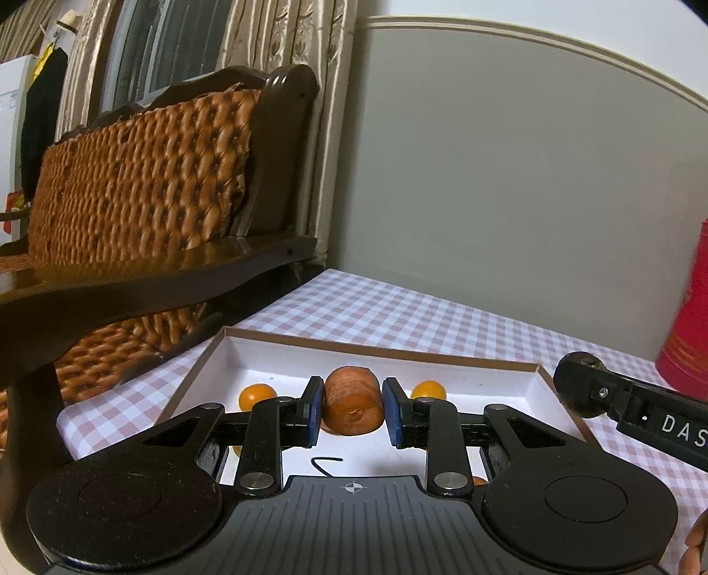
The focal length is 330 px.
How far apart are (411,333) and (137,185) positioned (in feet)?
2.193

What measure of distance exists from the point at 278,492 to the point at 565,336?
592 mm

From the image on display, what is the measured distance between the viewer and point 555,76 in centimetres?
40.5

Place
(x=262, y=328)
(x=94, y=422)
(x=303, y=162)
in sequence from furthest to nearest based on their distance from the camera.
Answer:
1. (x=303, y=162)
2. (x=262, y=328)
3. (x=94, y=422)

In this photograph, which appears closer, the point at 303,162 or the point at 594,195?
the point at 594,195

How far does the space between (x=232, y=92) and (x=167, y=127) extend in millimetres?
187

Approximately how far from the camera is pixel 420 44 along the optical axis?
48.7 centimetres

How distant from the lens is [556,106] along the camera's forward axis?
1.401 ft

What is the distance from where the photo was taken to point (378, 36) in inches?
20.11

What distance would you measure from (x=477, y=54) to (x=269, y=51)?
1.378ft

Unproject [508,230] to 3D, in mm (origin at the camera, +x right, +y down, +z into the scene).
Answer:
(278, -132, 539)

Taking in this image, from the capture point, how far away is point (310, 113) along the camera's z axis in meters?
0.557

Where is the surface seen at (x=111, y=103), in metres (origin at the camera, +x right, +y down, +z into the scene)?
(-1.253, -1.040, 1.124)

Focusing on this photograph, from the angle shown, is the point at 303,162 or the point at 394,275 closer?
the point at 303,162

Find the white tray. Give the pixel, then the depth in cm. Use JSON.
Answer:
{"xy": [522, 389], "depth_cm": 31.6}

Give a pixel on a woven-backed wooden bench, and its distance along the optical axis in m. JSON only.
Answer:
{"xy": [146, 186], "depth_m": 0.584}

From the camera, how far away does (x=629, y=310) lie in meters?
0.466

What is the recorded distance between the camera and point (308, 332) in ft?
1.350

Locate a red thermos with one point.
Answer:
(688, 327)

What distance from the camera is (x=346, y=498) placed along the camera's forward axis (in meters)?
0.056

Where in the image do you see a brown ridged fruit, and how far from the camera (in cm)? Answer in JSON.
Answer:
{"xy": [352, 405], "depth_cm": 12.9}
